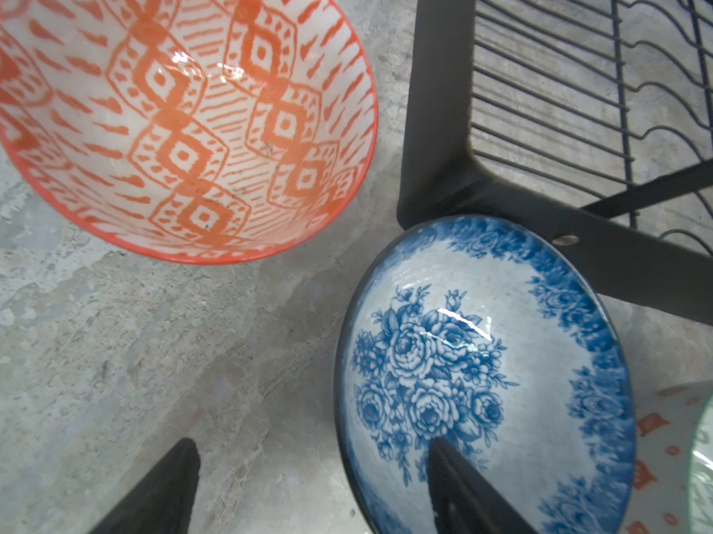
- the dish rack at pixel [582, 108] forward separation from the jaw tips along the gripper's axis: 19.2 cm.
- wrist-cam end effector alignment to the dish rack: Right 20.3 cm / up 9.3 cm.
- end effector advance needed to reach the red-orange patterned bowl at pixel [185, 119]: 9.5 cm.
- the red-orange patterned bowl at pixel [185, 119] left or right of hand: Left.
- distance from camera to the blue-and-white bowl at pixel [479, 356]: 14.4 cm.
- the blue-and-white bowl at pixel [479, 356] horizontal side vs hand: Right.
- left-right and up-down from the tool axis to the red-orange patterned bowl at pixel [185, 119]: Left 5.7 cm / up 8.6 cm.
